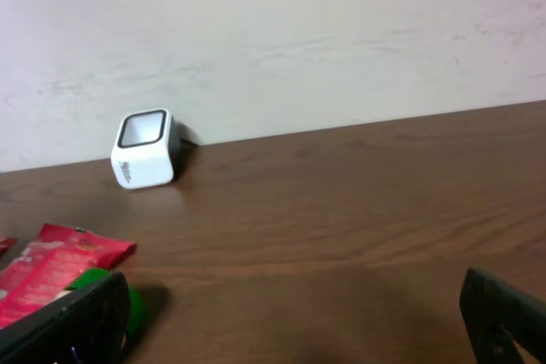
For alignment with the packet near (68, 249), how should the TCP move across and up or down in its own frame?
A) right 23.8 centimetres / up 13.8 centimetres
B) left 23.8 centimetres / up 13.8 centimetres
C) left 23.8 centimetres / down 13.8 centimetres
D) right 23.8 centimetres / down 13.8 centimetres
C
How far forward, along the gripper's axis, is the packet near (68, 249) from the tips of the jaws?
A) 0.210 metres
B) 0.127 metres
A
